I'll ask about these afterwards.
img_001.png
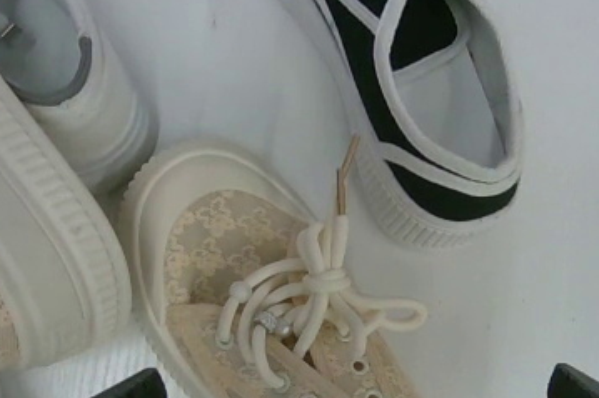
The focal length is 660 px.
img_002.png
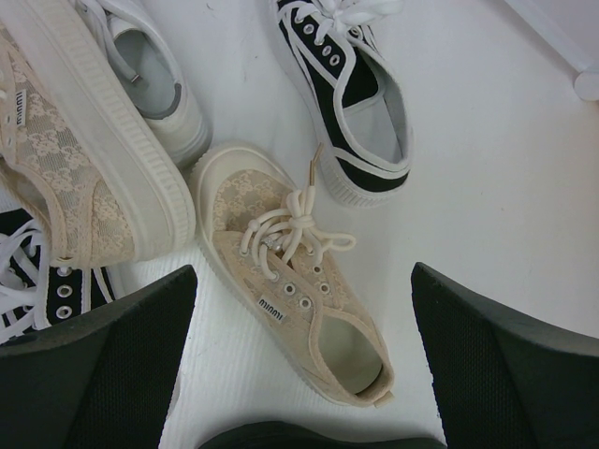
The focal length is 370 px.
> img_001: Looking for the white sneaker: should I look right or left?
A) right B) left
B)
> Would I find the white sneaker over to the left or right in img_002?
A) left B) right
A)
